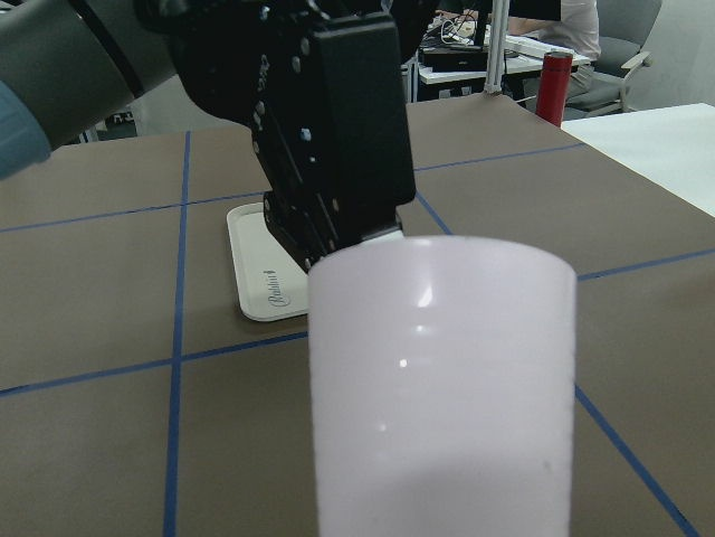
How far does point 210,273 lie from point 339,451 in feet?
1.998

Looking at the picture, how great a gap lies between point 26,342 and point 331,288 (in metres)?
0.614

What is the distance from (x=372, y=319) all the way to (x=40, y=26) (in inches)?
9.38

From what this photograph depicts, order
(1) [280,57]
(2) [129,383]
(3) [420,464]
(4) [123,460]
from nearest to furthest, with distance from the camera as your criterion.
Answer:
(3) [420,464], (1) [280,57], (4) [123,460], (2) [129,383]

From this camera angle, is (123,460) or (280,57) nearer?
(280,57)

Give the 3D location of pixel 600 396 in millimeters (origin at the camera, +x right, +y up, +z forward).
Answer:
(241, -129, 514)

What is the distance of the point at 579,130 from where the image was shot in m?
1.394

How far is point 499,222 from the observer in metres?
0.808

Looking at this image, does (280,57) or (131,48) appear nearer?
(280,57)

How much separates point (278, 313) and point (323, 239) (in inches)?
16.70

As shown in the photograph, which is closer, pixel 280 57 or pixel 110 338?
pixel 280 57

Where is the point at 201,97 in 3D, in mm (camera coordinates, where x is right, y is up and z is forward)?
(-79, 84, 258)

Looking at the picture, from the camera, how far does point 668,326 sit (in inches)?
23.39

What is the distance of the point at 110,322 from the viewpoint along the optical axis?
2.123 ft

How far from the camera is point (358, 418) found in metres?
0.149

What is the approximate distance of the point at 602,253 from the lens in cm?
72.4

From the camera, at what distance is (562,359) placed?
0.156 metres

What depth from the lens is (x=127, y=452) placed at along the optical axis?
48.6cm

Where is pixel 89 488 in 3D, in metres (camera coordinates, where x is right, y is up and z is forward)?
(-0.238, -0.196, 0.457)

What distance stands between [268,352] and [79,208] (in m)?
0.550

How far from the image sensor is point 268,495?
44.4cm

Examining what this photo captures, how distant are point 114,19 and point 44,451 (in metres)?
0.416

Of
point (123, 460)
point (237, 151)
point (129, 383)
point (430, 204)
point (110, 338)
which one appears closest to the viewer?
point (123, 460)
